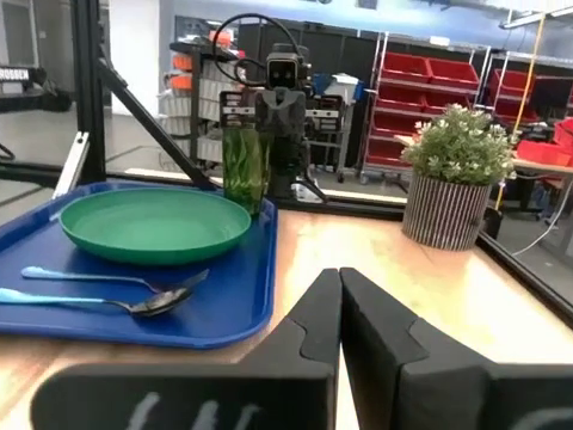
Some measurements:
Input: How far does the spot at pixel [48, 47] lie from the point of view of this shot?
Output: 178.6in
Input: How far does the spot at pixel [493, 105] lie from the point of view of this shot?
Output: 163.3in
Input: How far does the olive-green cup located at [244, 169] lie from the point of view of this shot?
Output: 24.0in
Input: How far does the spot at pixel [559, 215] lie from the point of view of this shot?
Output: 120.5in
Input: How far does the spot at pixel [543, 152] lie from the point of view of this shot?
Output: 96.7in
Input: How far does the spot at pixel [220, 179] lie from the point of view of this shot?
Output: 31.0in
